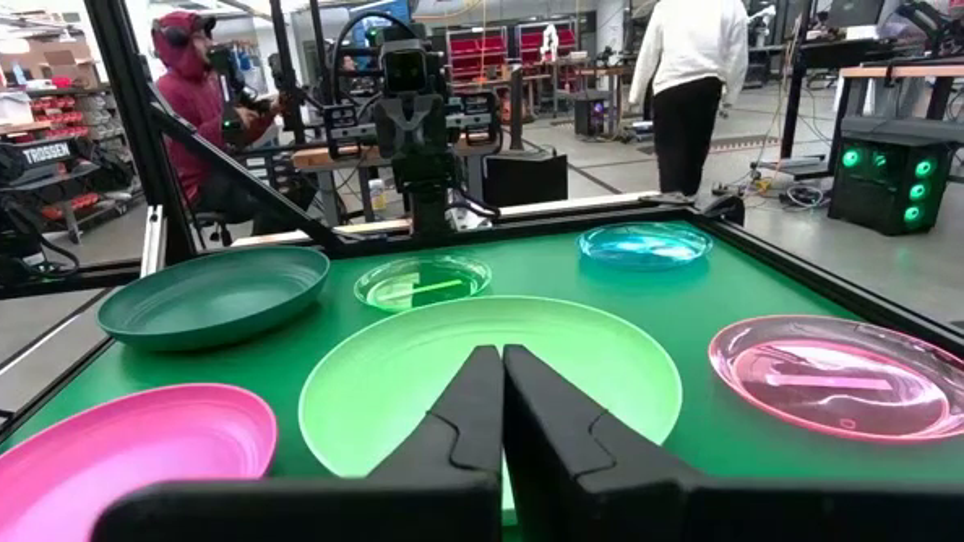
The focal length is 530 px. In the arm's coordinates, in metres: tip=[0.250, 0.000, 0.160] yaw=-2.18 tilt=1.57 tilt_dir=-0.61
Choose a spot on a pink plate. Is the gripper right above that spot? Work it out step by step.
Pink plate: pixel (182, 432)
Where the gripper would land: below the picture
Error right in the picture ≈ -0.215 m
Error up in the picture ≈ 0.226 m
Picture right, in the arm's axes = (cos(yaw), sin(yaw)) = (cos(-2.18), sin(-2.18)) = (-0.572, -0.820)
Picture up, in the arm's axes = (-sin(yaw), cos(yaw)) = (0.820, -0.572)
Move = error right · picture right + error up · picture up = -0.215 · (-0.572, -0.820) + 0.226 · (0.820, -0.572) = (0.308, 0.047) m
Goal = tip + move = (0.250, 0.000) + (0.308, 0.047) = (0.558, 0.047) m
Length of the move = √(0.308² + 0.047²) = 0.312 m
Lined up (within 0.02 m)? 0.312 ≥ 0.02, so no
